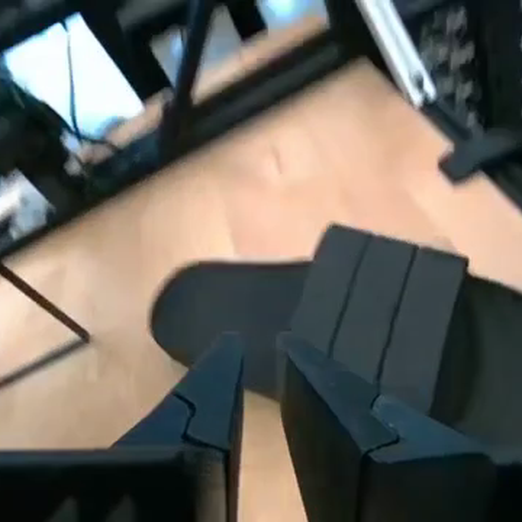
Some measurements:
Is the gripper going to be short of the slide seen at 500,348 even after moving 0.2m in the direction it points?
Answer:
nope
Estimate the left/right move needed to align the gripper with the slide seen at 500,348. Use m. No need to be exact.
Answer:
right 0.12m
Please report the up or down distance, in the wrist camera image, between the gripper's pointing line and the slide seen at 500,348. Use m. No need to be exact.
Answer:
down 0.05m
